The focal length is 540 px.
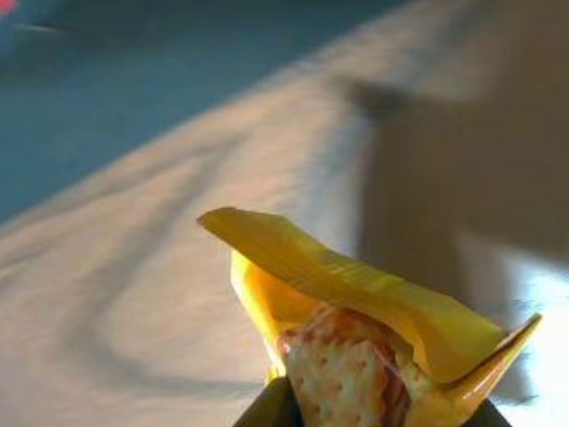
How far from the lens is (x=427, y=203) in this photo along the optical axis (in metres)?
0.13

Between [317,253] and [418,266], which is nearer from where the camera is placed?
[317,253]

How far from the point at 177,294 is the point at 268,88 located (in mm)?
73

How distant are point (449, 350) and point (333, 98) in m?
0.08

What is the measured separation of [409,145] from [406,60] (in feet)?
0.07

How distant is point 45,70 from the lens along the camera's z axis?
6.99 inches

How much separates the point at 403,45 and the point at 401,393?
82mm

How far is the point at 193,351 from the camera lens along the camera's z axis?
7.03 inches

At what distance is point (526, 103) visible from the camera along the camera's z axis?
0.11m

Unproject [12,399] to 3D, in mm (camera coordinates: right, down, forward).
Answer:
(-110, 77, 235)

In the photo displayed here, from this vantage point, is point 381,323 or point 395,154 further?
point 395,154

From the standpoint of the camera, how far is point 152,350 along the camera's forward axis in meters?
0.19

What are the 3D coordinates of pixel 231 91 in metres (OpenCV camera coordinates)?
(-0.014, -0.033, 0.150)

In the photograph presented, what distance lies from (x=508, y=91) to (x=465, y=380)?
0.225ft

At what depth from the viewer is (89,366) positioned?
0.21m

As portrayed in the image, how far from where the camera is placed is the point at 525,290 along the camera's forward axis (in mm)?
120

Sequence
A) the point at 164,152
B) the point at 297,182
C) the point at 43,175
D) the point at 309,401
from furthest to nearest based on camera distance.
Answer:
the point at 43,175 > the point at 164,152 > the point at 297,182 > the point at 309,401

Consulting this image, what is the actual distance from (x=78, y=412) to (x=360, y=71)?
0.557 feet

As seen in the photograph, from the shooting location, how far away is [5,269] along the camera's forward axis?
219mm

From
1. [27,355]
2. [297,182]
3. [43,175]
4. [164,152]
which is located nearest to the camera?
[297,182]

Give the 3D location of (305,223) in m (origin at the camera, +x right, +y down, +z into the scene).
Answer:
(0.006, 0.003, 0.147)

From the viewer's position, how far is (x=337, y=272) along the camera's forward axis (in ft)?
0.31

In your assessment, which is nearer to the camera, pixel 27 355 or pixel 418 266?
pixel 418 266
